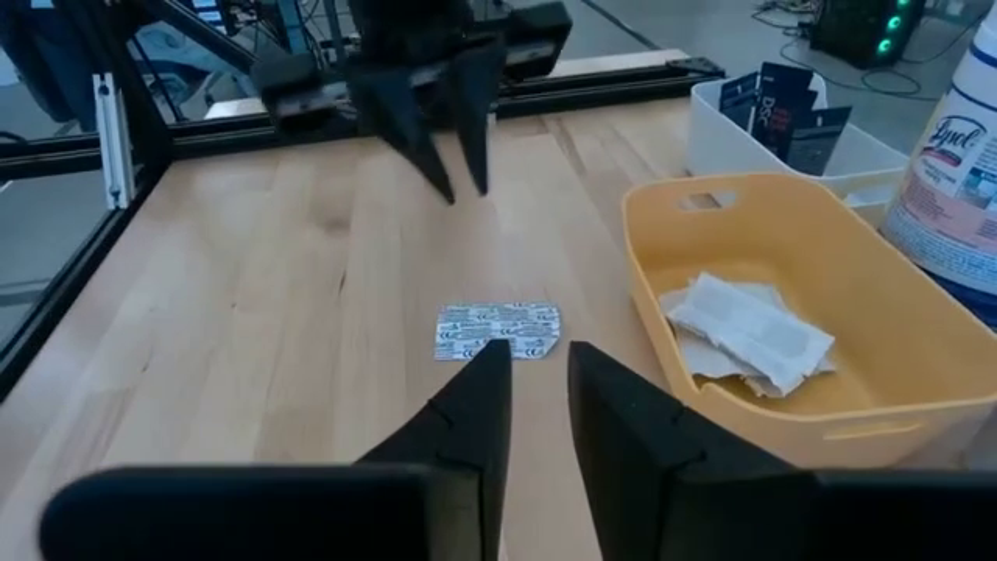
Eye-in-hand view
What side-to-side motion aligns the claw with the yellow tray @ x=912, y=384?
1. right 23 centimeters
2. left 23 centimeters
1. right 23 centimeters
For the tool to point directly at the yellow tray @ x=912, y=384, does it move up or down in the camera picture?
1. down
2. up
1. down
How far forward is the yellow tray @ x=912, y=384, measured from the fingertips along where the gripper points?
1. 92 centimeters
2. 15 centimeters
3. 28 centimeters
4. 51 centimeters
2. 15 centimeters
